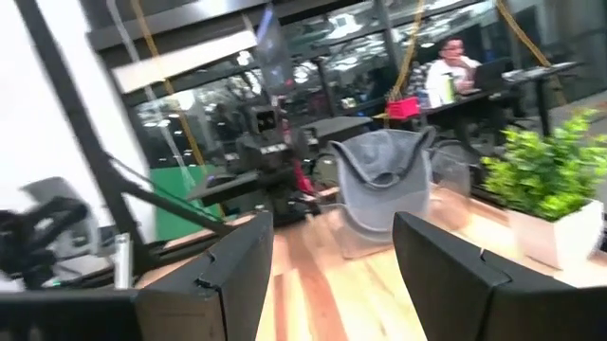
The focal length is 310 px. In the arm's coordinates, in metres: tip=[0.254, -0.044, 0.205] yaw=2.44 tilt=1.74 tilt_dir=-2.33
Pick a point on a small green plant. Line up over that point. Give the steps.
Small green plant: at (542, 180)
Spot straight below the gripper: below the image
Error right in the image ≈ 0.220 m
Error up in the image ≈ 0.215 m
Image right, in the arm's axes = (cos(yaw), sin(yaw)) = (cos(2.44), sin(2.44)) = (-0.764, 0.645)
Image up, in the arm's axes = (-sin(yaw), cos(yaw)) = (-0.645, -0.764)
Move = error right × image right + error up × image up = 0.220 × (-0.764, 0.645) + 0.215 × (-0.645, -0.764) = (-0.307, -0.022) m
Target = tip + move = (0.254, -0.044) + (-0.307, -0.022) = (-0.053, -0.066) m
Length of the move = √((-0.307)² + (-0.022)²) = 0.308 m
Already lined up (within 0.02 m)? 0.308 ≥ 0.02, so no
